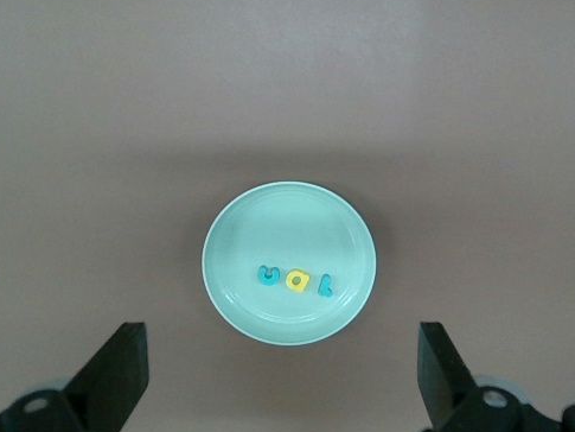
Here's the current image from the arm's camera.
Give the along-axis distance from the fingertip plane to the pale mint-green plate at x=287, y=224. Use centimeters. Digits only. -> 37.0
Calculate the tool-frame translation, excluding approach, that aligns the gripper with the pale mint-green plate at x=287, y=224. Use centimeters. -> 2.0 to the left; 4.8 down
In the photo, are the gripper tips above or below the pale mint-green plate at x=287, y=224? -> below
